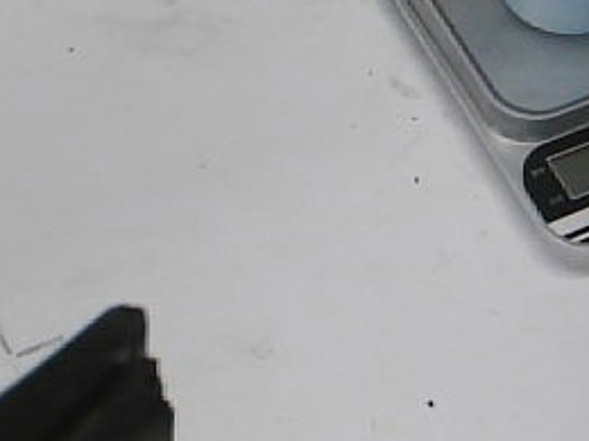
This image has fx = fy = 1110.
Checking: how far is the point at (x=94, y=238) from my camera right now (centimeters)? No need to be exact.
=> 44 cm
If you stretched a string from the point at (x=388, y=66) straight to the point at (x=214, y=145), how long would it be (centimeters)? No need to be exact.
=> 8 cm
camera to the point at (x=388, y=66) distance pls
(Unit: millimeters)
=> 484 mm
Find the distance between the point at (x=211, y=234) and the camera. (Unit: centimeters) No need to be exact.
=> 44 cm
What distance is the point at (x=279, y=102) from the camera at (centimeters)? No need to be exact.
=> 48 cm
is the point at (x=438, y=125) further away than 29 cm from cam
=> yes
